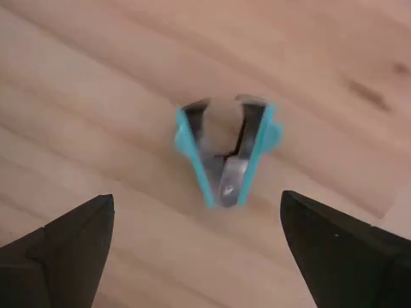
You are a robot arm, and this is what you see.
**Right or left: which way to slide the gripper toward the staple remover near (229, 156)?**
Right.

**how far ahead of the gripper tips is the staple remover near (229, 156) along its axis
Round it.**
About 3 cm.

